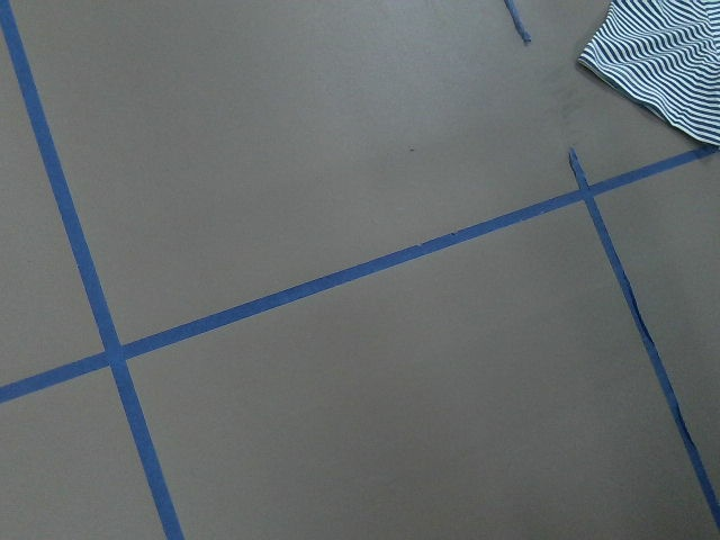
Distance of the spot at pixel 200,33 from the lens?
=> About 40.1cm.
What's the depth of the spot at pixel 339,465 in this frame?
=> It's 37.4cm away.
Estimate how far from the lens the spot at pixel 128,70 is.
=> 38.4cm or so.
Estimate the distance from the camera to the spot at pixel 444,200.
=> Approximately 42.7cm.
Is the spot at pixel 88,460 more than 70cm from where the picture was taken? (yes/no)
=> No
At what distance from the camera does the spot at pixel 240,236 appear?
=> Depth: 38.3cm.
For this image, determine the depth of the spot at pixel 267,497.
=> 35.9cm, roughly.
